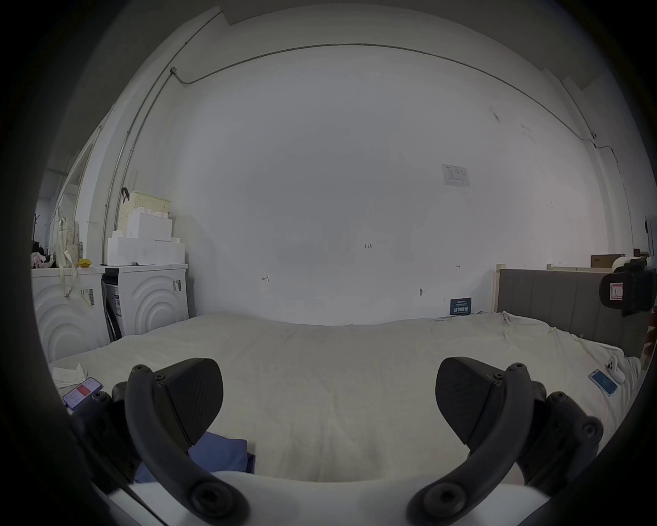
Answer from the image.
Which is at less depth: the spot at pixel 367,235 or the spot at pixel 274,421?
The spot at pixel 274,421
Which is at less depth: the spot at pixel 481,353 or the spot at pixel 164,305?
The spot at pixel 481,353
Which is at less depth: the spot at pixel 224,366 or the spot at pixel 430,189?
The spot at pixel 224,366
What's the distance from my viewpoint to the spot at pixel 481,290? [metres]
About 1.079 meters
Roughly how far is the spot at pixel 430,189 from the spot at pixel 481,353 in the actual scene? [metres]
About 1.013 meters
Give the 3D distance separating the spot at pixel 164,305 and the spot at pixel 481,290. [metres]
About 2.089 meters
